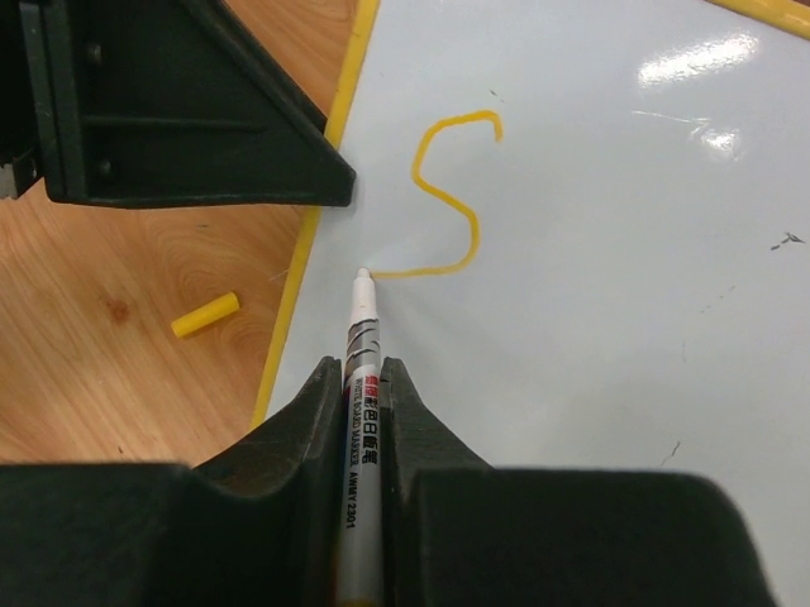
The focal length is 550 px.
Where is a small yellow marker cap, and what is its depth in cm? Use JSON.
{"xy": [223, 306], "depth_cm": 32.9}
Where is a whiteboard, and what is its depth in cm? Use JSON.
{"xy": [654, 338], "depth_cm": 17.4}
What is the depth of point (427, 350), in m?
0.201
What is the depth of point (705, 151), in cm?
14.3
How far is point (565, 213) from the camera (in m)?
0.162
